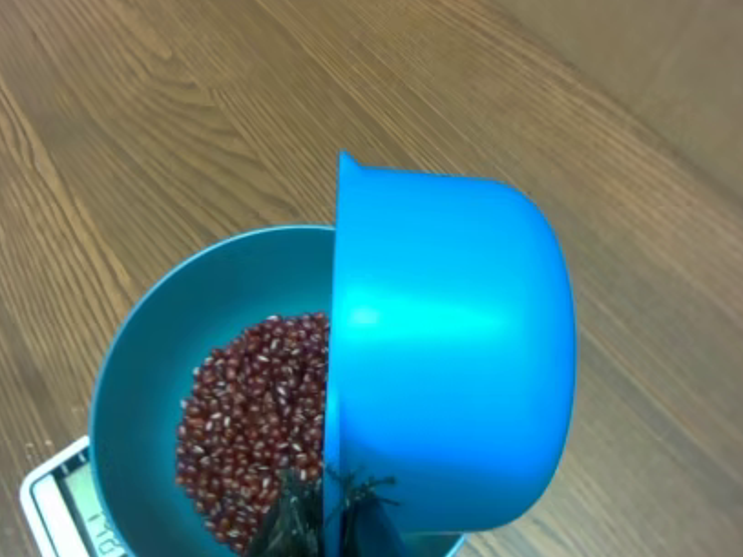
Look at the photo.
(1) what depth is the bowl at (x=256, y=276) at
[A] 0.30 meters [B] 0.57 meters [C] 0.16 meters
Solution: A
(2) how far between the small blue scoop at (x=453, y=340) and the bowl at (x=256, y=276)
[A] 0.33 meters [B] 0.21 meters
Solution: B
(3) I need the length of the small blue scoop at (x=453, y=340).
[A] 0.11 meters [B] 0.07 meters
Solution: B
